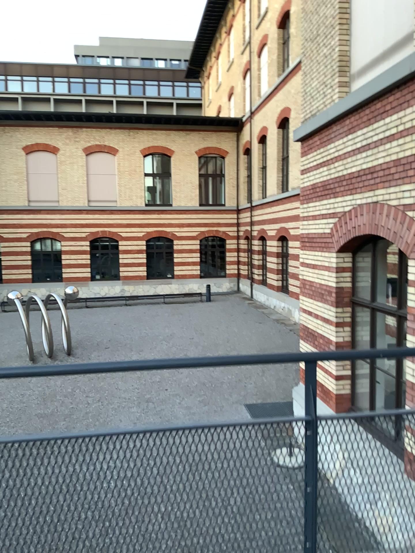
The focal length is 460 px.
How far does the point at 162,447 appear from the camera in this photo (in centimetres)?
144

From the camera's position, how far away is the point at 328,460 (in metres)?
1.52

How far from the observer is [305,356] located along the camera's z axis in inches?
57.7

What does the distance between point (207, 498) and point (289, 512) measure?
287 mm

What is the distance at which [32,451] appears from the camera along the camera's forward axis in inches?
54.4

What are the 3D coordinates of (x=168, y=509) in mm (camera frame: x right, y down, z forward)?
(-121, 761, 1454)

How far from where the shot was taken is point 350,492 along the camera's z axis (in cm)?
154

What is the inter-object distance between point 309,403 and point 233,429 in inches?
10.3

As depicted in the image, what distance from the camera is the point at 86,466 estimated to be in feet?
4.60

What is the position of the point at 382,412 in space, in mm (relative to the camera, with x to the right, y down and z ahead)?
(588, 475, 1530)

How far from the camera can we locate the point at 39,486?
4.55 feet

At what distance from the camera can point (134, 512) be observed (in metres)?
1.44

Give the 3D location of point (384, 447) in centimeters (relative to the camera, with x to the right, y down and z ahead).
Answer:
(60, 60, 154)

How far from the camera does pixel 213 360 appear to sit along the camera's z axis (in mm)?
1325
